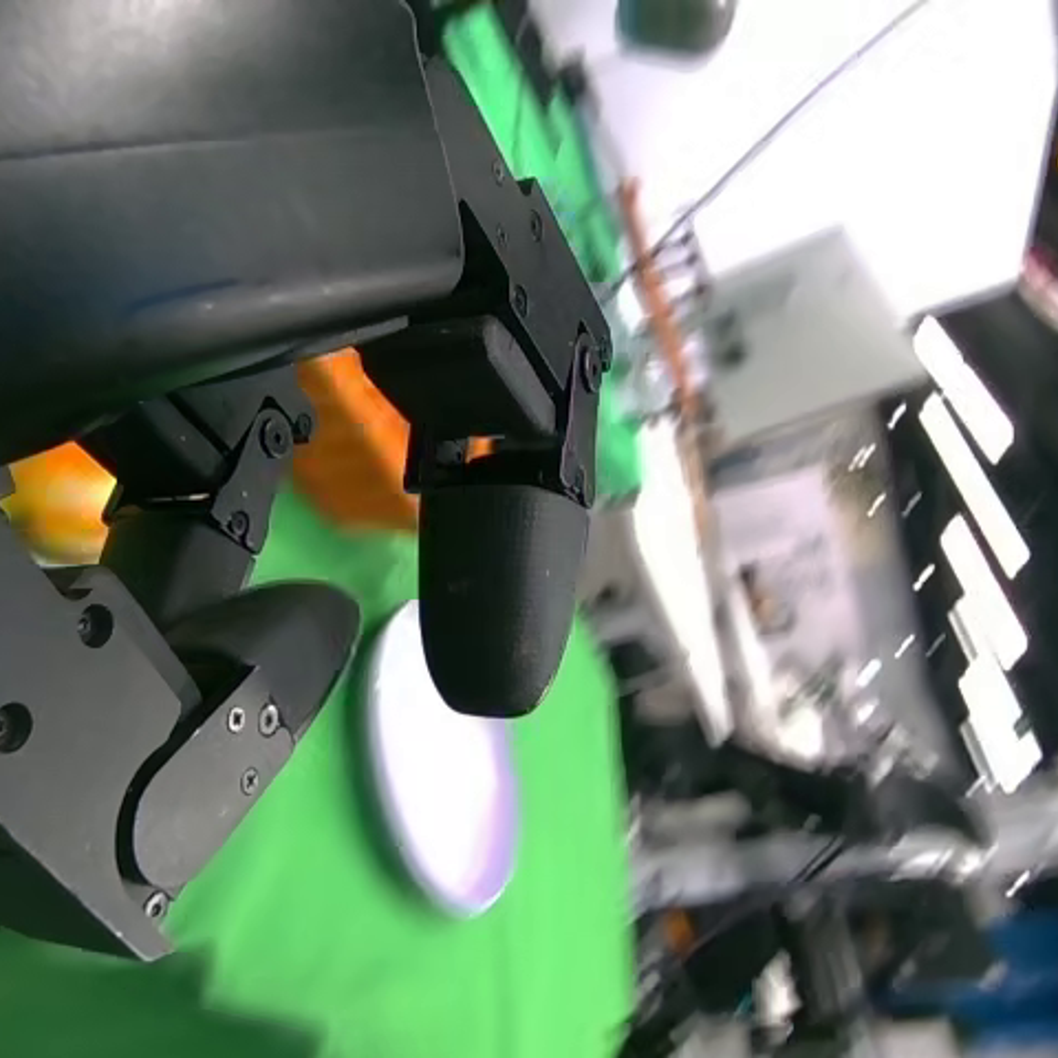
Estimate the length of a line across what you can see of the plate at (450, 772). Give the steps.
Real span ~ 18.8 cm
Opposite edges: (402, 606), (470, 916)
Span in the image = sqrt((470 - 402)**2 + (916 - 606)**2) = 317 px
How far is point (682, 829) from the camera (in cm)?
280.4
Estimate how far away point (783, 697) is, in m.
2.839
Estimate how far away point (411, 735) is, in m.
0.543
